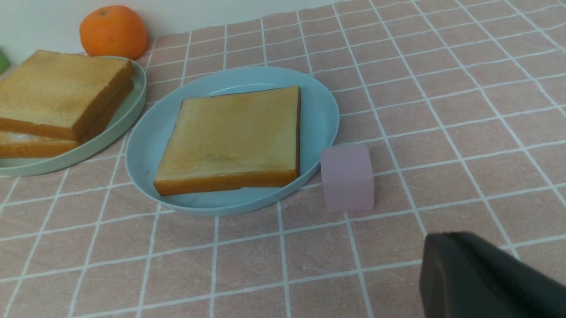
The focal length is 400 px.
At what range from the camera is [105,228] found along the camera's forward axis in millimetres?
315

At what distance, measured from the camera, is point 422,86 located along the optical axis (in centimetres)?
38.3

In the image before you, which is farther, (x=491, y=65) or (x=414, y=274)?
(x=491, y=65)

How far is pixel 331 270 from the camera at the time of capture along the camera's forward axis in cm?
26.0

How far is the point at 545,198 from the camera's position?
27.4 centimetres

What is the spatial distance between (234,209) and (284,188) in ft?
0.132

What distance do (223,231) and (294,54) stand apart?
251 millimetres

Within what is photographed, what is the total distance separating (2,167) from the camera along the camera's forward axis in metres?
0.369

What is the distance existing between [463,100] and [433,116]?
3.4 centimetres

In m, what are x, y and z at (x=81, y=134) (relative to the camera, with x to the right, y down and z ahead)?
(-0.196, -0.030, 0.376)

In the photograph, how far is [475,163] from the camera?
1.002ft

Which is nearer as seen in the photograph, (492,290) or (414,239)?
(492,290)

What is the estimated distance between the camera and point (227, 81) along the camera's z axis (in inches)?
16.98

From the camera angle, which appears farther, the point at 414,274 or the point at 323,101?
the point at 323,101

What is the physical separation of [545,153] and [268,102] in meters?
0.230

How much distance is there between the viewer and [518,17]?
447mm

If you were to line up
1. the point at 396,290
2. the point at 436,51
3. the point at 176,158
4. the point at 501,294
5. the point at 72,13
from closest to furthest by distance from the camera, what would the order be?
1. the point at 501,294
2. the point at 396,290
3. the point at 176,158
4. the point at 436,51
5. the point at 72,13

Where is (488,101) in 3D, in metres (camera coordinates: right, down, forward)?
(0.173, -0.056, 0.353)

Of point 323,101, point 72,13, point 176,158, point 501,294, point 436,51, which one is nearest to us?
point 501,294

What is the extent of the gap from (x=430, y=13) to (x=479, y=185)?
0.908 ft

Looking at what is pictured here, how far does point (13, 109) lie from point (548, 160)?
45.8cm

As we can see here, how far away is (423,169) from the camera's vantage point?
30.9 cm

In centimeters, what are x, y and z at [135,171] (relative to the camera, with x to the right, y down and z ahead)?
(-13.4, 0.5, 34.5)
